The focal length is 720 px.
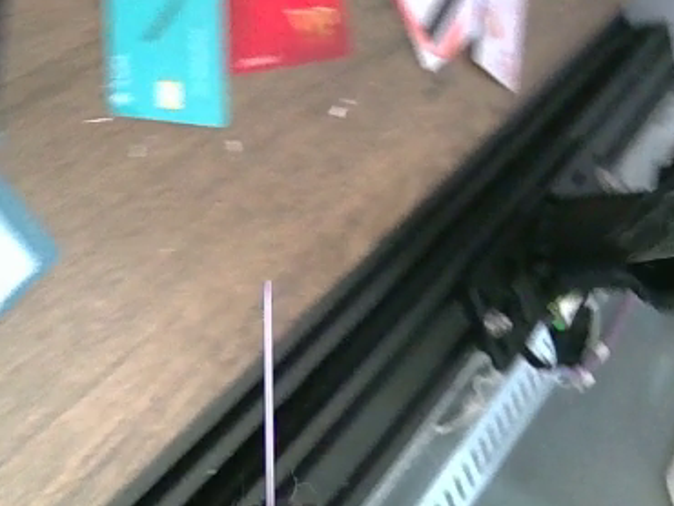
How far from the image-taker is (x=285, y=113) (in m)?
0.327

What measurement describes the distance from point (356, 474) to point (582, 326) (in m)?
0.241

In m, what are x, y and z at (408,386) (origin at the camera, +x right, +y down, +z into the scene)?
(0.038, 0.072, 0.386)

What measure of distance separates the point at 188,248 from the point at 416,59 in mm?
188

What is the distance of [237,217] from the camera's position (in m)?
0.305

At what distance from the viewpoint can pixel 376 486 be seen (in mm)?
361

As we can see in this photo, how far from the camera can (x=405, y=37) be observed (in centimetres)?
39.6

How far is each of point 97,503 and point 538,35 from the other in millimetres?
416

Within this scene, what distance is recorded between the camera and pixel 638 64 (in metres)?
0.627

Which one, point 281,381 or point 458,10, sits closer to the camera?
point 281,381

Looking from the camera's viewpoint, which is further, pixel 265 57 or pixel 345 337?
pixel 345 337

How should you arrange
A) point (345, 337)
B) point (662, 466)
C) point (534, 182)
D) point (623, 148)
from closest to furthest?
1. point (345, 337)
2. point (534, 182)
3. point (623, 148)
4. point (662, 466)

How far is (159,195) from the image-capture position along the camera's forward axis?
0.275 metres

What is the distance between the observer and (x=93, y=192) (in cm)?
25.5

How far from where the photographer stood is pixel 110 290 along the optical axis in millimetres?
258

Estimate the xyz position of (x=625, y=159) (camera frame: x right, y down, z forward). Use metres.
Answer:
(0.229, -0.074, 0.598)

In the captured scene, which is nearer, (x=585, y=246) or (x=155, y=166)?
(x=155, y=166)

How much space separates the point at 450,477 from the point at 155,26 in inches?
11.27

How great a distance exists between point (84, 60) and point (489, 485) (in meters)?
0.334

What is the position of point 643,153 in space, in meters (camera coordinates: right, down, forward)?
(0.255, -0.082, 0.627)

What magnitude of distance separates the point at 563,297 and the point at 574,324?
0.045 m

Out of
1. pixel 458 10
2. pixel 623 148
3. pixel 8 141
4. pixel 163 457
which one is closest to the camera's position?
pixel 8 141

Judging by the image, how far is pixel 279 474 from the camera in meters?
0.316
